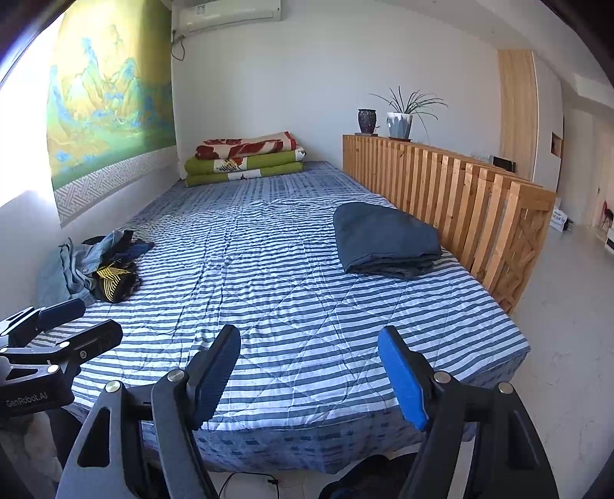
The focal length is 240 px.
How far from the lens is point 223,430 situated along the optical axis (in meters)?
0.245

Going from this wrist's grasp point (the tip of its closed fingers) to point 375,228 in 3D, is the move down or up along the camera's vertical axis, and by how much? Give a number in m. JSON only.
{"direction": "up", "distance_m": 0.123}

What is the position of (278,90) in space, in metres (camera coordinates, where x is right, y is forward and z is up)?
(-0.233, 1.543, 1.436)

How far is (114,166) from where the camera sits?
82.7 cm

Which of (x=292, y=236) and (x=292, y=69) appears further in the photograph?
(x=292, y=69)

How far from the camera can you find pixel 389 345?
0.107 metres

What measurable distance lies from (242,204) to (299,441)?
0.967 metres

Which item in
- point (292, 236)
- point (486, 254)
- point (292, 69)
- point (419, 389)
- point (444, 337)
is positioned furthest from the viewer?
point (292, 69)

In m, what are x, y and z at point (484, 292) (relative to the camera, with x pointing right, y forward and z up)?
(0.408, 0.430, -0.063)

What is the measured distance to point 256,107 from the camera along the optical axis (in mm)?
1603

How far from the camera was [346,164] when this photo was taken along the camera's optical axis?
152.1 centimetres

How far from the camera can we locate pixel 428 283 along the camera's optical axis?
0.482m

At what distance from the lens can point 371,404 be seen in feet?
0.883

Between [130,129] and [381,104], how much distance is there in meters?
1.983

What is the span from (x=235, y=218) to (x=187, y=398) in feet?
2.736

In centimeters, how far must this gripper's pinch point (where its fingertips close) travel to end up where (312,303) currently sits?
31.9

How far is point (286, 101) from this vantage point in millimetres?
1607

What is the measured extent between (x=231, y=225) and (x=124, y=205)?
774mm

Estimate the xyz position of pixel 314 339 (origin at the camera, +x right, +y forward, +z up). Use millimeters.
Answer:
(13, 371, -121)

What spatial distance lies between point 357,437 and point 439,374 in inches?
11.40

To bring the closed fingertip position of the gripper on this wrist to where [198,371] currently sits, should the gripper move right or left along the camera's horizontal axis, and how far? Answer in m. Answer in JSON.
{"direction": "left", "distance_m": 0.044}

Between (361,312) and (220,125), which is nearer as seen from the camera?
(361,312)

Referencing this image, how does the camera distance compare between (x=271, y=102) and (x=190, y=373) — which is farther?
(x=271, y=102)

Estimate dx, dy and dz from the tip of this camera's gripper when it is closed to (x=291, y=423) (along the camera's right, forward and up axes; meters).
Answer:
(-0.021, 0.126, -0.168)

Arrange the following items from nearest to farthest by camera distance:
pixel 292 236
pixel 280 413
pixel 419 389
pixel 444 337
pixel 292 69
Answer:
pixel 419 389, pixel 280 413, pixel 444 337, pixel 292 236, pixel 292 69

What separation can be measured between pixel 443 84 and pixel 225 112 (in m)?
2.194

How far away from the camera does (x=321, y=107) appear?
5.477 ft
